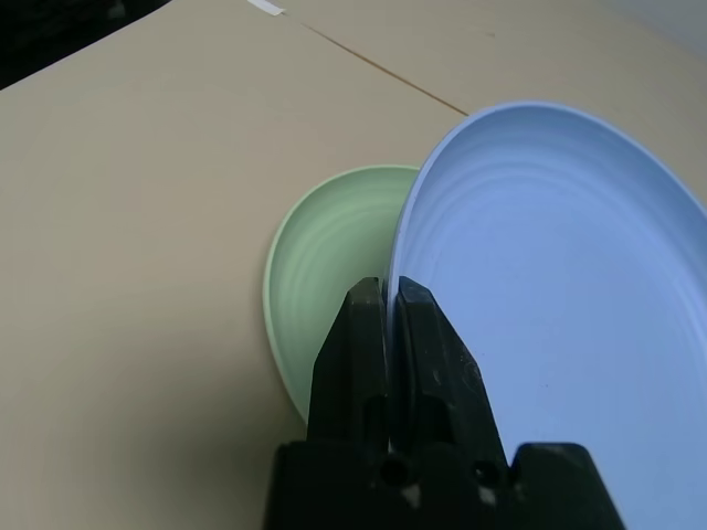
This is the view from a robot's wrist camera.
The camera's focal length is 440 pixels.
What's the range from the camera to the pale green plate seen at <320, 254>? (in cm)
23.3cm
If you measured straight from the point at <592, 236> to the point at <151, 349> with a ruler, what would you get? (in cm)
19.8cm
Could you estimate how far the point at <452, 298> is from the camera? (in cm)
15.9cm
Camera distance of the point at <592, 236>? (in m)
0.190m
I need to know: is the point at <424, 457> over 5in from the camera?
no
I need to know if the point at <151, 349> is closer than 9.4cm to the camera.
no
